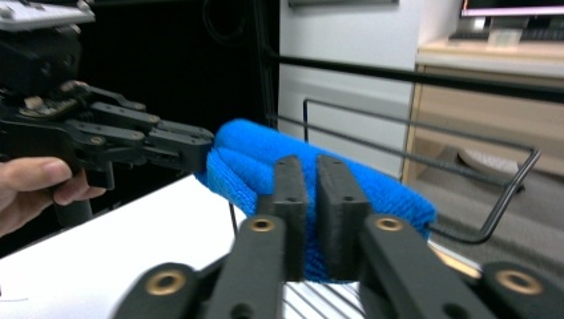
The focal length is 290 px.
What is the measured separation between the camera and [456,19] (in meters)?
1.431

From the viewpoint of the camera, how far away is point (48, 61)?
183mm

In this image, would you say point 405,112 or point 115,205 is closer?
point 405,112

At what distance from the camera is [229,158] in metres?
0.181

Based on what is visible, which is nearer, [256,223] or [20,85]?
[256,223]

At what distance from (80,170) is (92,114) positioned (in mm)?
41

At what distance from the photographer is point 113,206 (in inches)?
60.56

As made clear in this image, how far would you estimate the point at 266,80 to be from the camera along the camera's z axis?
1535mm

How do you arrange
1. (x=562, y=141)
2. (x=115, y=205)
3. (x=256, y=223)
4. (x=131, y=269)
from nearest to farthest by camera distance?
(x=256, y=223) < (x=131, y=269) < (x=562, y=141) < (x=115, y=205)

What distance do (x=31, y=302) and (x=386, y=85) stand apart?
1.441 meters

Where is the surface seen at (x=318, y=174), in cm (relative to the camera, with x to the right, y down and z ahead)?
(1.2, 0.5, 9.6)

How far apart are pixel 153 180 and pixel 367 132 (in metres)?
1.242

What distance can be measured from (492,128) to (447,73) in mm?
293

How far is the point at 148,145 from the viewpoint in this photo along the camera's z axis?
0.620ft

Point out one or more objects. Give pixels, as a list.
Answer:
- cloth (266, 165)

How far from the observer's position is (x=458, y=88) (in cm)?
90.1

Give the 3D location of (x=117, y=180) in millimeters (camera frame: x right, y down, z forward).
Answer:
(-858, 110, 1508)

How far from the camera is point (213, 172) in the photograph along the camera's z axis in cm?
18.6
